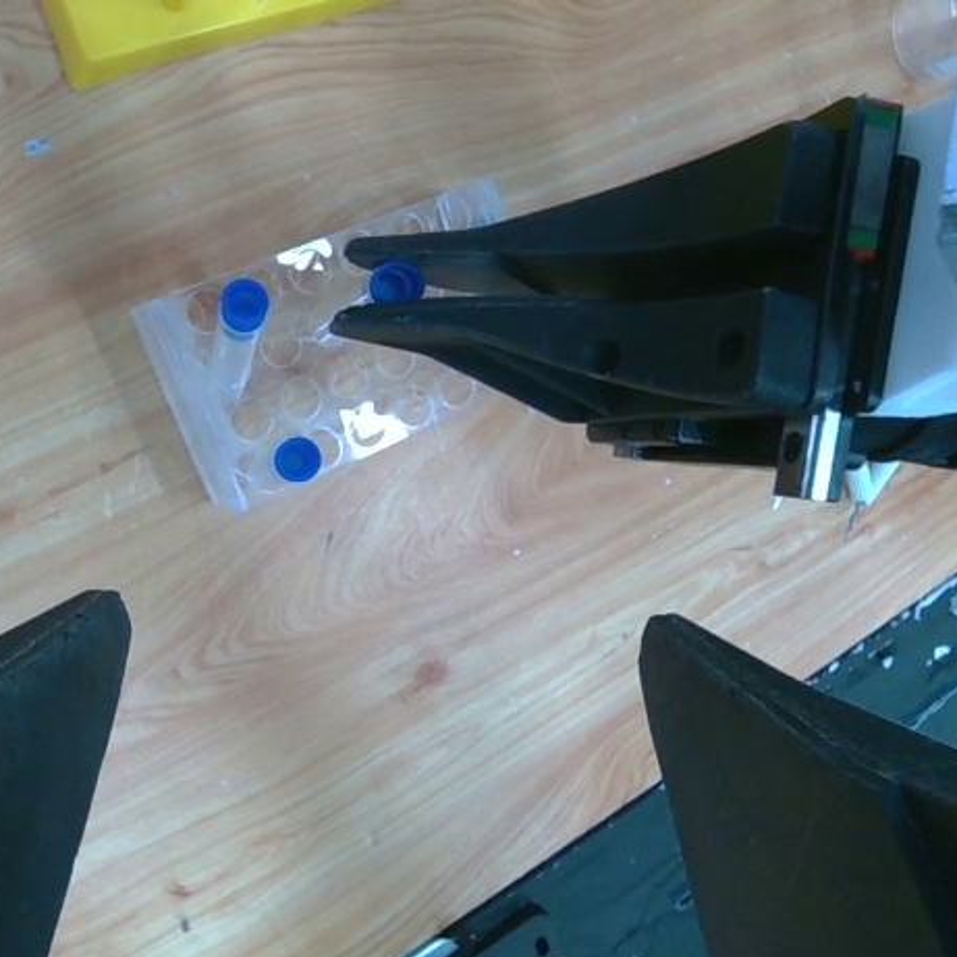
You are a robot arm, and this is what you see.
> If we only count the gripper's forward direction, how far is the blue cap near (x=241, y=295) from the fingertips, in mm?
Around 118 mm to go.
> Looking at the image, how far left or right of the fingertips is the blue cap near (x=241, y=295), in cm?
It comes to 4.0 cm left.
